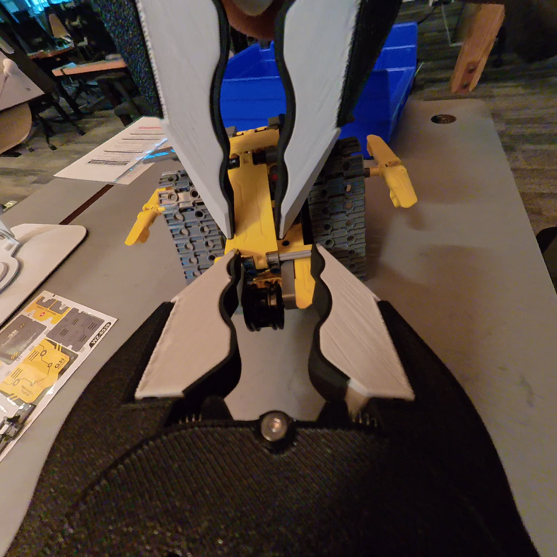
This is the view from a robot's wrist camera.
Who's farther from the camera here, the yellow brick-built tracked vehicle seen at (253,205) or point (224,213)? The yellow brick-built tracked vehicle seen at (253,205)
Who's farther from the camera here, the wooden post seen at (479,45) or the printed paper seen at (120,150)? The wooden post
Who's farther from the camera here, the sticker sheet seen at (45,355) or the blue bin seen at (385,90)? The blue bin
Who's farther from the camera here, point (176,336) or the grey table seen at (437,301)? The grey table seen at (437,301)
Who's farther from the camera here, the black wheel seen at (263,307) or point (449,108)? Point (449,108)
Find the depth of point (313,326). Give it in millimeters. About 201 mm
